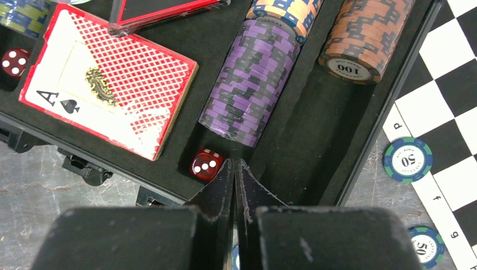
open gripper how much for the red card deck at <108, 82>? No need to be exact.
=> 0.06 metres
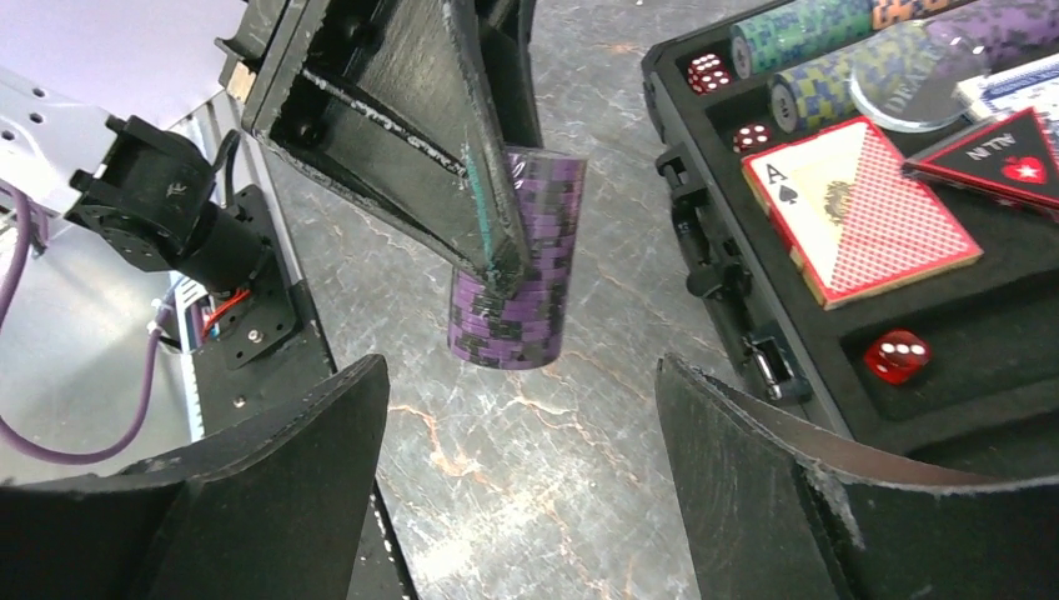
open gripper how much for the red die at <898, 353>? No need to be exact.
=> 0.02 metres
